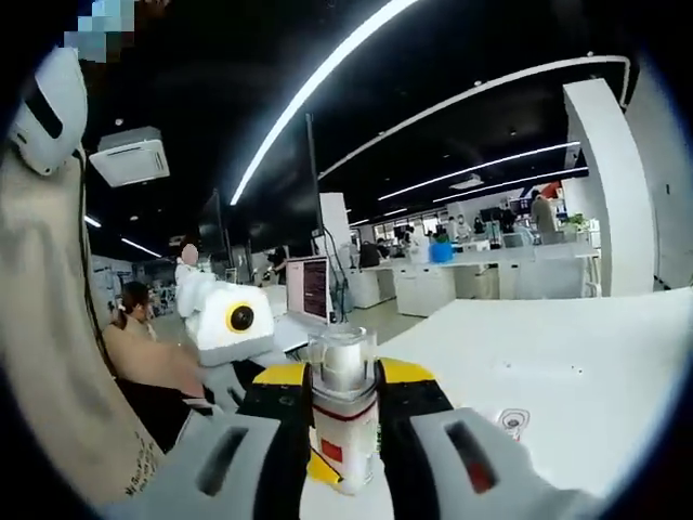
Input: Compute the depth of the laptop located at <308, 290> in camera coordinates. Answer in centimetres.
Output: 82 cm.
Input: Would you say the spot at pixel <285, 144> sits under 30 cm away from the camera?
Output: No.
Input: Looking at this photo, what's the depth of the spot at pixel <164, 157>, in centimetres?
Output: Maybe 185 cm.
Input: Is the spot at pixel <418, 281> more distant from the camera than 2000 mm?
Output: Yes.
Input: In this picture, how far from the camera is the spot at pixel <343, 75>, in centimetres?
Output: The camera is 174 cm from the spot at pixel <343, 75>.
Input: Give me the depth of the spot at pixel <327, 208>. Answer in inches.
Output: Maybe 190 in.
